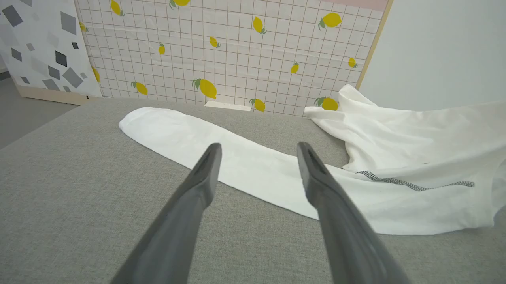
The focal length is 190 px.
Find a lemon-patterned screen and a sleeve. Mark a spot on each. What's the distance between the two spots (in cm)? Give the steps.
Lemon-patterned screen: pixel (237, 51), depth: about 84.0 cm
Sleeve: pixel (237, 158), depth: about 28.0 cm
Gap across the image: about 39.9 cm
Depth gap = 84.0 - 28.0 = 56.0 cm
Straight-line distance = sqrt(gap across the image^2 + depth gap^2) = sqrt(39.9^2 + 56.0^2) = 68.8 cm
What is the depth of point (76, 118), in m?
0.355
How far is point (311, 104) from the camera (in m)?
0.934
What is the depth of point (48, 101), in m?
1.060
